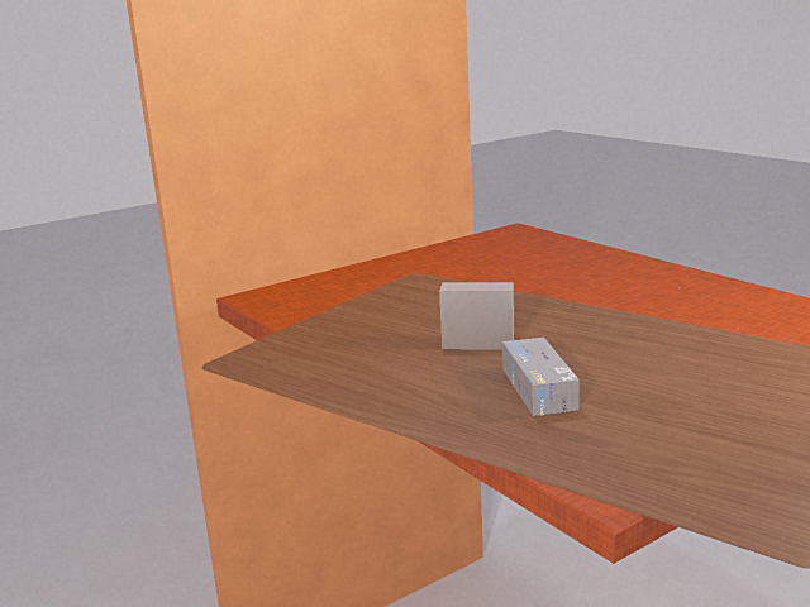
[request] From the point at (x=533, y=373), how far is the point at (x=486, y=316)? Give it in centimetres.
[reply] 14.7
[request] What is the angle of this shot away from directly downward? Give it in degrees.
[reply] 70
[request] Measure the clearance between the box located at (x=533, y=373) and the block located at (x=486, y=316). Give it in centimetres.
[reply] 5.1
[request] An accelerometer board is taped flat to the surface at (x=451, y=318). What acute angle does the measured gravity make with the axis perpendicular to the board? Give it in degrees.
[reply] 90
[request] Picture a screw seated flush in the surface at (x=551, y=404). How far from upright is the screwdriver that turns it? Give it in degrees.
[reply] 90
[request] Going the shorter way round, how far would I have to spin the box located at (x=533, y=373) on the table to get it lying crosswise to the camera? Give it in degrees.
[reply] 81
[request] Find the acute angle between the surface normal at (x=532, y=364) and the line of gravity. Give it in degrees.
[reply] 0
